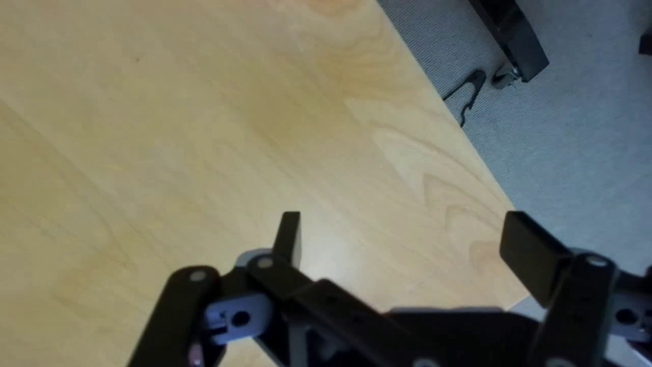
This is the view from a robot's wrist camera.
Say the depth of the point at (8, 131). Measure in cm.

29.2 centimetres

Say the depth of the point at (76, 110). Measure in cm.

29.1 centimetres

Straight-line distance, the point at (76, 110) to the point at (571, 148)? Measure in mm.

1309 millimetres

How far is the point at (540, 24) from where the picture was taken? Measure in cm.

105.8 centimetres

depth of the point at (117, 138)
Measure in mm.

300 millimetres

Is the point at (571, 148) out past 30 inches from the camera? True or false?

true

